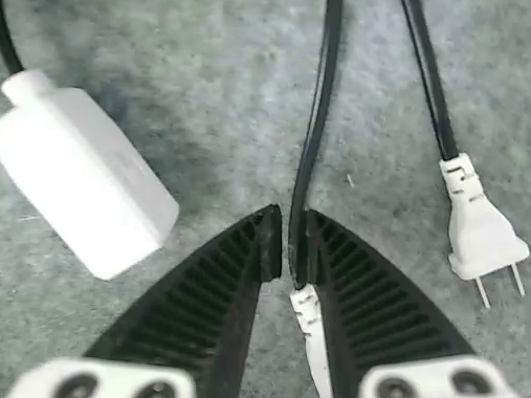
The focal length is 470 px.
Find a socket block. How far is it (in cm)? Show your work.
Pixel: (84, 190)
Opposite edges: (4, 83), (150, 253)
Span in pixels = sqrt((150 - 4)**2 + (253 - 83)**2) = 224 px
Actual span ~ 5.9 cm
Depth = focal length * actual span / span in pixels = 470 * 5.9 / 224 = 12.4 cm
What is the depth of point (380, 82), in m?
0.151
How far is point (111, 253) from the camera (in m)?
0.126
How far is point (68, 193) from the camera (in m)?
0.122
